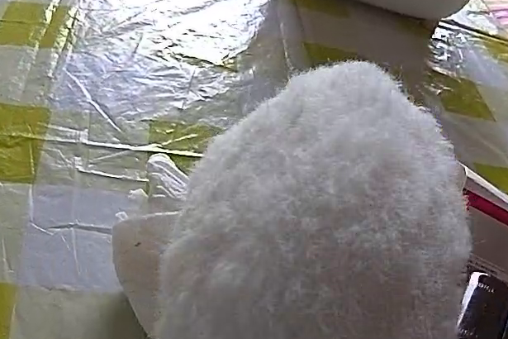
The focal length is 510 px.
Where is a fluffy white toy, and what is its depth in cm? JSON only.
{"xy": [316, 252], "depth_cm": 7.5}
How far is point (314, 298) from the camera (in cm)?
7.4
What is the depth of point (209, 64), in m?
0.332
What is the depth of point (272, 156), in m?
0.087
